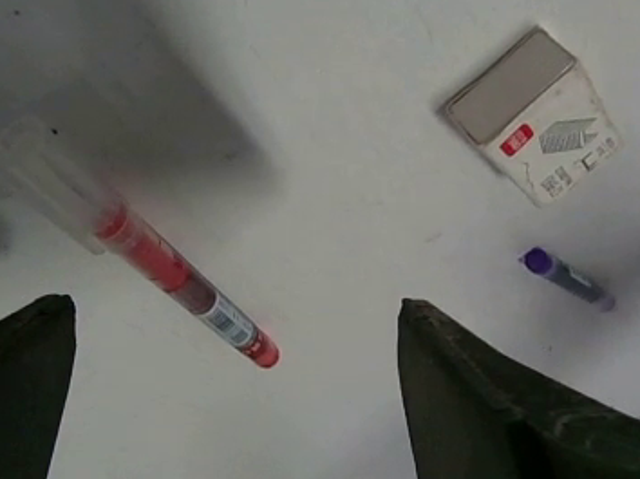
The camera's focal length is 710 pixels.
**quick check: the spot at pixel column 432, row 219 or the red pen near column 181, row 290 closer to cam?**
The red pen near column 181, row 290 sits closer.

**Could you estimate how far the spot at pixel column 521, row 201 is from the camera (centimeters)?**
24.9 centimeters.

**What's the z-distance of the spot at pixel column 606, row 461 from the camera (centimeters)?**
About 6.6 centimeters from the camera.

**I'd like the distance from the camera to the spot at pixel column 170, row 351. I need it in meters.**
Estimated at 0.226 meters.

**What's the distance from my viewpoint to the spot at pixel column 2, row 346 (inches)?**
Close to 4.2 inches.

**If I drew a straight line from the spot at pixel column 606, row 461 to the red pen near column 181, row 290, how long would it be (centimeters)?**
The distance is about 13.2 centimeters.

